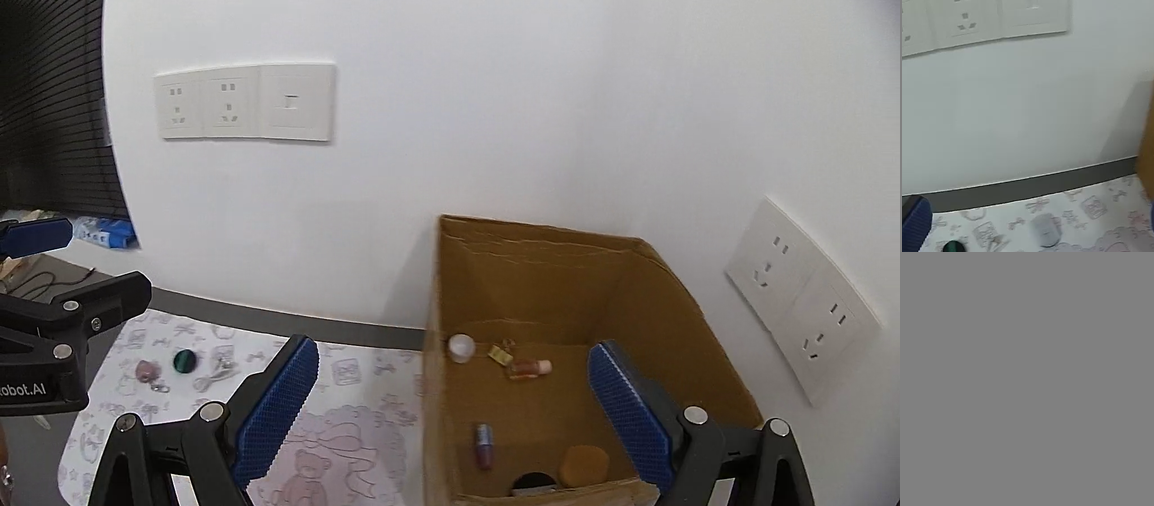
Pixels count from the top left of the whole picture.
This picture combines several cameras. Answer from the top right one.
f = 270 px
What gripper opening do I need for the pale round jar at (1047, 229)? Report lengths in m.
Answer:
Probably around 0.046 m.
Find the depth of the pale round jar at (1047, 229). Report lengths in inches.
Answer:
That's 16.6 in.
